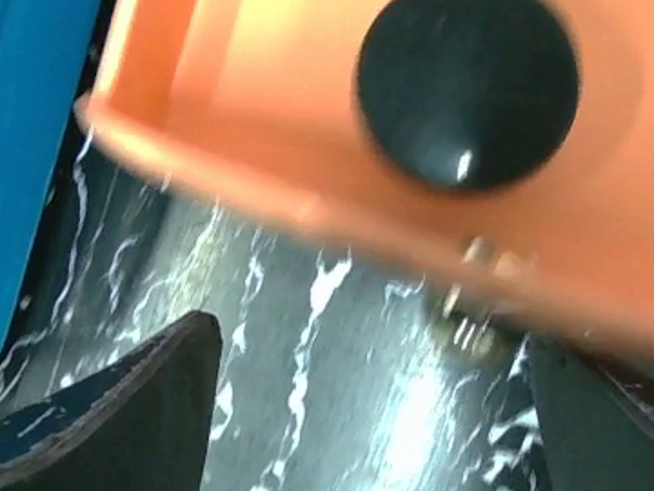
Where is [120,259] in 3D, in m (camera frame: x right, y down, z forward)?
(-0.109, 0.007, 0.386)

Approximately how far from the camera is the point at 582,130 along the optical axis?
0.542 feet

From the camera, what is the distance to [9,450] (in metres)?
0.084

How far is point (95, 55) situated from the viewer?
382 millimetres

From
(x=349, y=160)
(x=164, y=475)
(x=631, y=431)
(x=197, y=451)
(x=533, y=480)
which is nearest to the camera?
(x=631, y=431)

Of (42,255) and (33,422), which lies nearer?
(33,422)

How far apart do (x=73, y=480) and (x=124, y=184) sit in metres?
0.316

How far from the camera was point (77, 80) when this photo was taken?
0.365 m

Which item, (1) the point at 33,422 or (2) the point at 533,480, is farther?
(2) the point at 533,480

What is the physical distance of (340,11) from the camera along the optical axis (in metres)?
0.178

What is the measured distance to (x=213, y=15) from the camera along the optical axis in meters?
0.185

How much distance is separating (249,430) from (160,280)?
0.298 ft

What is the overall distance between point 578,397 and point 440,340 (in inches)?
9.46

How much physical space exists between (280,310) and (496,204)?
211 millimetres

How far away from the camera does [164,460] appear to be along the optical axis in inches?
4.53

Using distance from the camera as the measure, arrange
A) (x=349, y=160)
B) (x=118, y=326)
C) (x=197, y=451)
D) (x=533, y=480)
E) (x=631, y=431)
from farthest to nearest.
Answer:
(x=118, y=326)
(x=533, y=480)
(x=349, y=160)
(x=197, y=451)
(x=631, y=431)

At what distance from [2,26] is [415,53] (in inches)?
8.41

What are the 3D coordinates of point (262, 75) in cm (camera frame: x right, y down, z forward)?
(-1.6, -4.4, 18.5)

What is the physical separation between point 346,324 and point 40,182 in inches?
6.63

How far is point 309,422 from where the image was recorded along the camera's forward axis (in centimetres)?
36.7

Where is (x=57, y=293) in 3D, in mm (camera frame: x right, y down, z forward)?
(-145, 26, 396)

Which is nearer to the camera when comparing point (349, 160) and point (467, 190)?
point (467, 190)

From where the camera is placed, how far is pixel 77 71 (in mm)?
362
